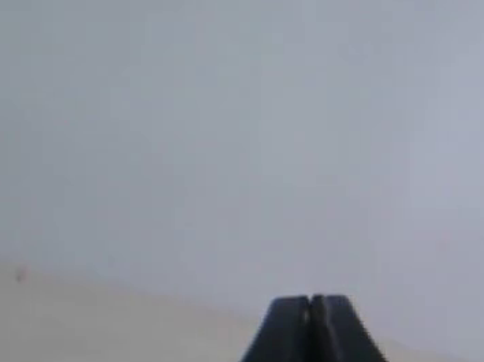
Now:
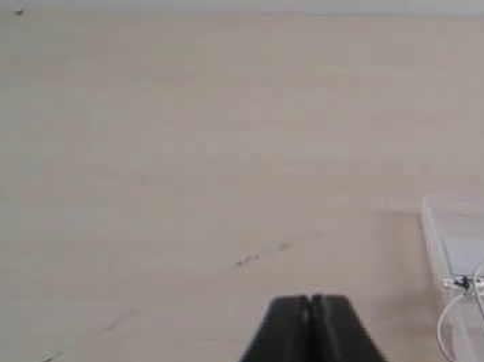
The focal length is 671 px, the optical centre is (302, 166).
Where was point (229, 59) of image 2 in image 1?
[210, 357]
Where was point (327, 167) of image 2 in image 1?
out of view
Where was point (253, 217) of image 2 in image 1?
out of view
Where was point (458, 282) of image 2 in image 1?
out of view
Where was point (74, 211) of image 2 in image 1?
out of view
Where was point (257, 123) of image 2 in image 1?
out of view
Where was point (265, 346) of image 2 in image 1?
on the gripper
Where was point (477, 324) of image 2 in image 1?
out of view
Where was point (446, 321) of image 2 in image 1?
out of view
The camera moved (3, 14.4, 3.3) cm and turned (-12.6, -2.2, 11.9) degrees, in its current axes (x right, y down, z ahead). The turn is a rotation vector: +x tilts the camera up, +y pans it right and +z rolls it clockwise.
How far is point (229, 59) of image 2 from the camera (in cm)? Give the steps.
Same point in image 1: (210, 357)
Lens distortion: small
With the camera's turn undone = (210, 357) rotated by (12.6, 2.2, -11.9) degrees = (264, 217)
Parallax in y = 217 - 59 = 158 px
Pixels from centre = 217 - 166 = 51 px
Depth = (focal length × move down - pixels from centre × move ahead) / parallax = (671 × 14.4 - 51 × 3.3) / 158 = (9662.4 - 168.3) / 158 = 9494.1 / 158 = 60.1 cm
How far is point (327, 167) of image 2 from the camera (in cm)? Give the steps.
Same point in image 1: out of view, so can't triangulate
Estimated depth ≈ 47.0 cm
